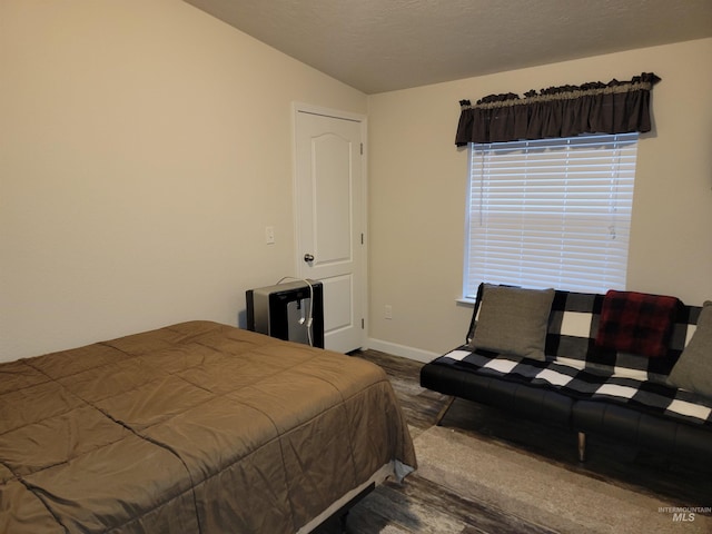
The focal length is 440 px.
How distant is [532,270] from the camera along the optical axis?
3.27 metres

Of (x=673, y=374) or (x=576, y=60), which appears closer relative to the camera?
(x=673, y=374)

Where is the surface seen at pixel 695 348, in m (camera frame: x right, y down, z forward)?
(1.79, 0.43, 2.30)

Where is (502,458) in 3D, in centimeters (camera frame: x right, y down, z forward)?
(80, 106, 240)

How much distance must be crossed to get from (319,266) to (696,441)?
8.51 feet

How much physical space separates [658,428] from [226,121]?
2.95 m

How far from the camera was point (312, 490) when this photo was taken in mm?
1526

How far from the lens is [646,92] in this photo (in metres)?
2.59

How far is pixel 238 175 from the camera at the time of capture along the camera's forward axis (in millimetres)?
2986

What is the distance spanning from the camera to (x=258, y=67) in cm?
303

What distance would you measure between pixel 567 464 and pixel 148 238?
2653 millimetres

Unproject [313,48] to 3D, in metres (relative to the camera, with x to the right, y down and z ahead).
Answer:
(-0.30, -1.53, 3.04)

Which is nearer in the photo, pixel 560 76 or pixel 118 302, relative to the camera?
pixel 118 302

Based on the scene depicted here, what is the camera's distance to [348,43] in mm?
2930

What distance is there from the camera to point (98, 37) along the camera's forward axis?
2248mm

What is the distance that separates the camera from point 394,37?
2.78 meters

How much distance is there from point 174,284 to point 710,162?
127 inches

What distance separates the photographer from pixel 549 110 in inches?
116

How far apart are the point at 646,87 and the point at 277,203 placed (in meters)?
2.47

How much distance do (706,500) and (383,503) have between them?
153 cm

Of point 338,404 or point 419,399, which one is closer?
point 338,404

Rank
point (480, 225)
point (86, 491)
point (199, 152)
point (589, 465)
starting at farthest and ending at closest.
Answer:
1. point (480, 225)
2. point (199, 152)
3. point (589, 465)
4. point (86, 491)

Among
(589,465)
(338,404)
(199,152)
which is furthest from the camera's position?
(199,152)
